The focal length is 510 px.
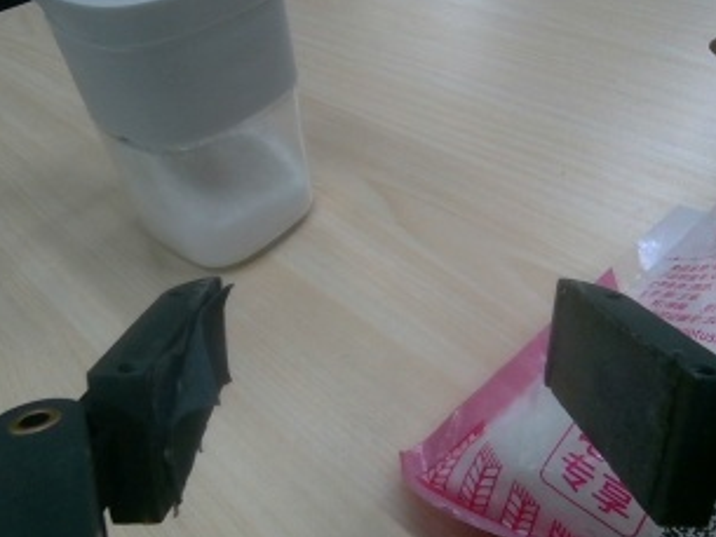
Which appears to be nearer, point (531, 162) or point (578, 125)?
point (531, 162)

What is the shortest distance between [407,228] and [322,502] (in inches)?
5.11

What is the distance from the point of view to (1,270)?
23.7 centimetres

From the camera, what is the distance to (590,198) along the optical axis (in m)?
0.253

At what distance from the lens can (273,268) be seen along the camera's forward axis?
229 millimetres

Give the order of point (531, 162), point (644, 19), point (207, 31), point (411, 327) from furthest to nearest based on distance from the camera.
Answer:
1. point (644, 19)
2. point (531, 162)
3. point (411, 327)
4. point (207, 31)

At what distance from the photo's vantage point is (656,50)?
0.353 metres

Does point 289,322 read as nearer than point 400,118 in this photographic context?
Yes

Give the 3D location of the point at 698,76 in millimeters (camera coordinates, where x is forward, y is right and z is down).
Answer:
(328, 213, -121)

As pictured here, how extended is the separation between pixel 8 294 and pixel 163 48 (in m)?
0.147

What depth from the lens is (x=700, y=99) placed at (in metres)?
0.308

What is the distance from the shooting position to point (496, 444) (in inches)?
5.64

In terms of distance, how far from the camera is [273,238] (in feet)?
0.769

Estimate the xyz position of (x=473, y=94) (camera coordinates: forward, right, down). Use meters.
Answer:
(0.325, 0.072, -0.109)

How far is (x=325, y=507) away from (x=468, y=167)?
185mm

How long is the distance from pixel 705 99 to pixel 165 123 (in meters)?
0.307

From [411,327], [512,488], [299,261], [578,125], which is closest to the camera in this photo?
[512,488]

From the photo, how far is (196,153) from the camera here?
7.32 inches

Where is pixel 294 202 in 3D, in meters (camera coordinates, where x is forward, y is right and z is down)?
(0.234, -0.029, -0.030)

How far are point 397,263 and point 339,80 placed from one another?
176 millimetres

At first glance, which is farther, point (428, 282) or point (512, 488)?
point (428, 282)

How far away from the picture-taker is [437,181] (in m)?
0.267

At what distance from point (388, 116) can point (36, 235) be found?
206mm
